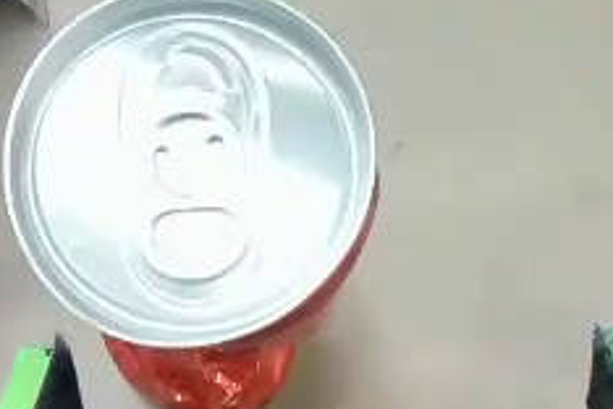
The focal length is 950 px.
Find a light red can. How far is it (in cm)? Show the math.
Location: (192, 135)
Edges: (22, 87), (345, 276)
Size in the image = √((345 − 22)² + (276 − 87)²) = 374 px
Real size ≈ 5.2 cm
Distance from the camera = focal length × real size / size in the image = 950 × 5.2 / 374 = 13.2 cm
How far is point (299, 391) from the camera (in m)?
0.226
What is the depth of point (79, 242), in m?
0.124
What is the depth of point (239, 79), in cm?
13.3
